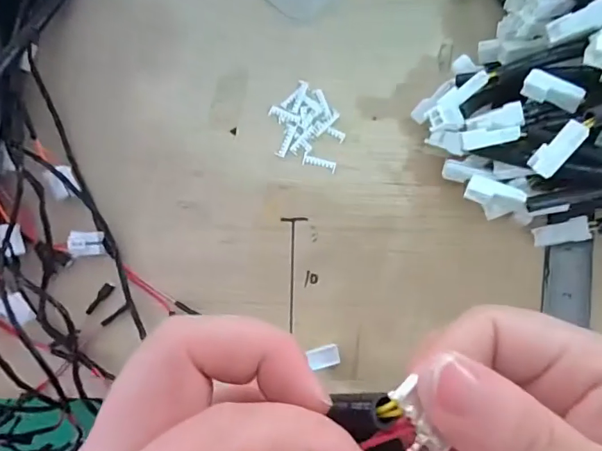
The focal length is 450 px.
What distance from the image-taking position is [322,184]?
0.277 meters

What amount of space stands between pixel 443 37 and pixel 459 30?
1.2 centimetres

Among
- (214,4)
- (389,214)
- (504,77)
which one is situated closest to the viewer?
(504,77)

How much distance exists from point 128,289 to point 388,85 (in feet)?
0.664

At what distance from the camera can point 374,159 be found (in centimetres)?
27.8

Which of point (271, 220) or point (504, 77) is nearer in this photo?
point (504, 77)

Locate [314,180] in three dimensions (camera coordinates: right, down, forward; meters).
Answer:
(0.008, -0.027, 0.278)

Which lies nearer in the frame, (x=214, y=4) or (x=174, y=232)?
(x=174, y=232)

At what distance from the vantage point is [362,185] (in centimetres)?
27.5

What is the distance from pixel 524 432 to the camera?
98 millimetres

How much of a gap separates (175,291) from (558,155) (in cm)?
21.5

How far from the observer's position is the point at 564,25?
0.727 feet

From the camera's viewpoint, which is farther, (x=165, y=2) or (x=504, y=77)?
(x=165, y=2)

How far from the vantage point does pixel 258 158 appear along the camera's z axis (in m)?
0.285

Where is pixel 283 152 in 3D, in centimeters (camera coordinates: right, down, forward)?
(-1.1, -4.5, 28.3)

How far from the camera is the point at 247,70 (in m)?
0.299

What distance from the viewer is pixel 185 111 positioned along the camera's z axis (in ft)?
0.958

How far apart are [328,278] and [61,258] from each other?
0.159 meters

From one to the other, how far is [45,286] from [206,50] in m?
0.176

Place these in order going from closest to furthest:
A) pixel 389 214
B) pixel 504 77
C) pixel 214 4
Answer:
1. pixel 504 77
2. pixel 389 214
3. pixel 214 4

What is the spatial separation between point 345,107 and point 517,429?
22.4cm

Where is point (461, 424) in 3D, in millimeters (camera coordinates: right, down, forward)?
(37, 46, 102)

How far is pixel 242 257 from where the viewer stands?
0.271 meters
